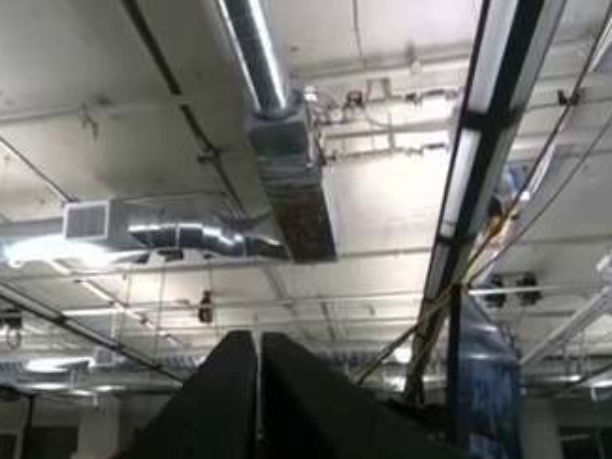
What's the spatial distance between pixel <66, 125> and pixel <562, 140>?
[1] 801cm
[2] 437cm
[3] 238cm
3
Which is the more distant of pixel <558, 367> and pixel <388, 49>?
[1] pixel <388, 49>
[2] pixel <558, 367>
2
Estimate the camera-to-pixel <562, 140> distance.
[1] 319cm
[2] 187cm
1
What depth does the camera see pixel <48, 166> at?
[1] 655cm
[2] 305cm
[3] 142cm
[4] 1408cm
2
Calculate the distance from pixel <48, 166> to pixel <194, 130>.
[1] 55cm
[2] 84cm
2
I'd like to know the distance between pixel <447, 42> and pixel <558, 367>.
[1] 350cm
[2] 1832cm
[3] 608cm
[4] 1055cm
1
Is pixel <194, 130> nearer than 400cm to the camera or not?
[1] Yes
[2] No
1
